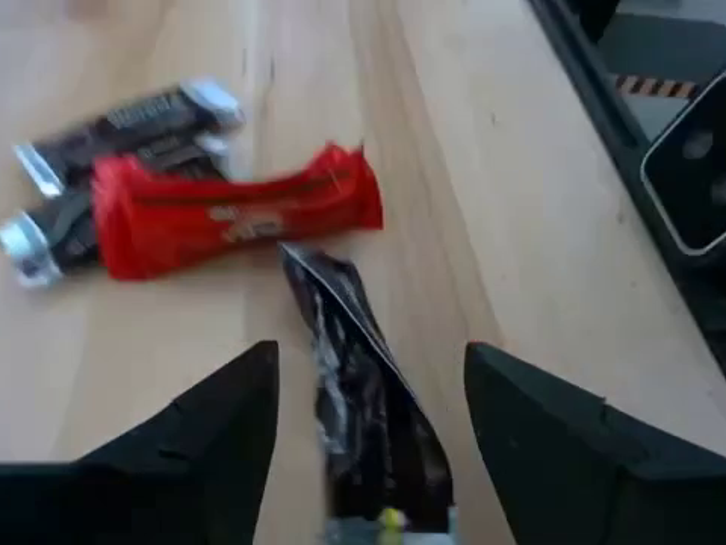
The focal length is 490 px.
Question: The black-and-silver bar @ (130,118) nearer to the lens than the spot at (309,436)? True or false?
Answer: False

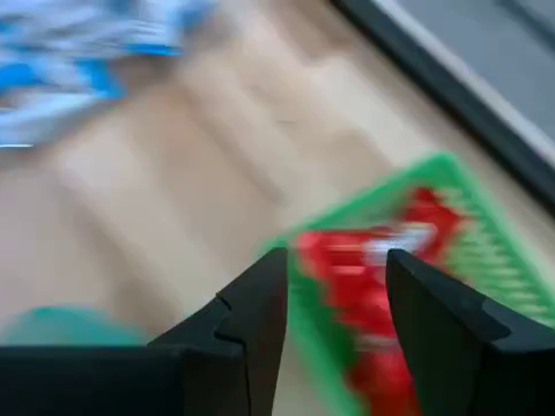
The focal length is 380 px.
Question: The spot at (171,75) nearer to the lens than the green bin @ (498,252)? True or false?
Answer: False

